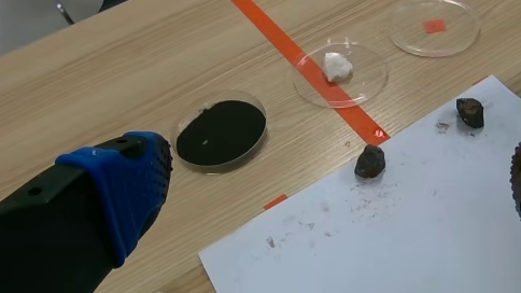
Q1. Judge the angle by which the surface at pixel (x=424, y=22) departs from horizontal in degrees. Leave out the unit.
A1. 0

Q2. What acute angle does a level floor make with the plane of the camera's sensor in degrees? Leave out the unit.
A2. 40

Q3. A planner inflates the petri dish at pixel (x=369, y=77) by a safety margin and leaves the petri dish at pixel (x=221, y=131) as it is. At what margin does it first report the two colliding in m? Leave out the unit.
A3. 0.039

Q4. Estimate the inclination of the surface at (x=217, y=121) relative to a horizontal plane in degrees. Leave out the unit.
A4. 1

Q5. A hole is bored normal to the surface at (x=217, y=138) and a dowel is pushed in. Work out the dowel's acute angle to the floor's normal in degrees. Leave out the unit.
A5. 2

